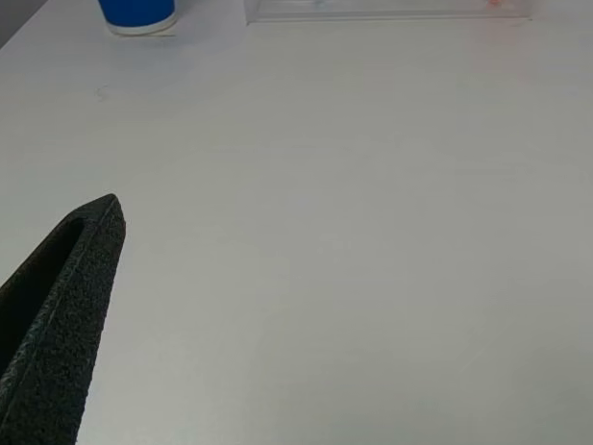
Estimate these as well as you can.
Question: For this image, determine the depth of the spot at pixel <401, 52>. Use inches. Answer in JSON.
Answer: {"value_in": 18.3}

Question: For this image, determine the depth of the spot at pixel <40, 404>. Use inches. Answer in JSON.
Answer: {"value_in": 3.3}

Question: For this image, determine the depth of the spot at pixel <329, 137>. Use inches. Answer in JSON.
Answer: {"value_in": 15.2}

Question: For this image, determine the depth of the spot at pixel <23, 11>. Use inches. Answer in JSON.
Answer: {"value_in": 31.4}

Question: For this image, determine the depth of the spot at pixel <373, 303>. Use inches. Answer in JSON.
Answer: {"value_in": 11.0}

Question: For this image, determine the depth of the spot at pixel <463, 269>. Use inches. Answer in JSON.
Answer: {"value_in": 11.5}

